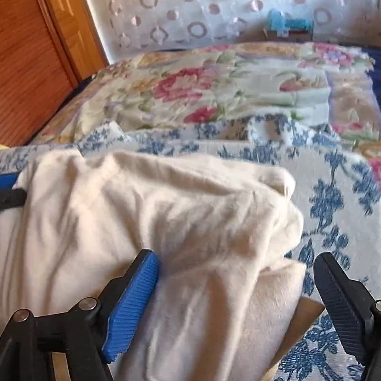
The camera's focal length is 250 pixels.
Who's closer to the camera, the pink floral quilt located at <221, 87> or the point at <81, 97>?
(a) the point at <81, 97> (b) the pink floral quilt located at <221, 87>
b

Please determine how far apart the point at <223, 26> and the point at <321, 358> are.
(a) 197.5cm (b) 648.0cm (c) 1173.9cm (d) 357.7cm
a

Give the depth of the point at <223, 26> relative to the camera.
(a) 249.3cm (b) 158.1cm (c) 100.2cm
b

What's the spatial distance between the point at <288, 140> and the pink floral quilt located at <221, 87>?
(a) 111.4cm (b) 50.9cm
b

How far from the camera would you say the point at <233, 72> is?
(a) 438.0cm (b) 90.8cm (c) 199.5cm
b

